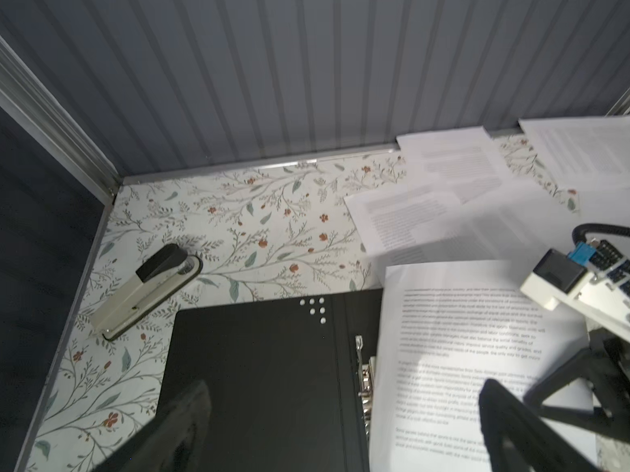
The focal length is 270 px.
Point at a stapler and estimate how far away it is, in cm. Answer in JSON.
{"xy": [168, 270], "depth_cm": 40.9}
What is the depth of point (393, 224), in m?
0.501
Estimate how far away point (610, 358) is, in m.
0.221
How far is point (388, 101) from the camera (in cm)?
56.1
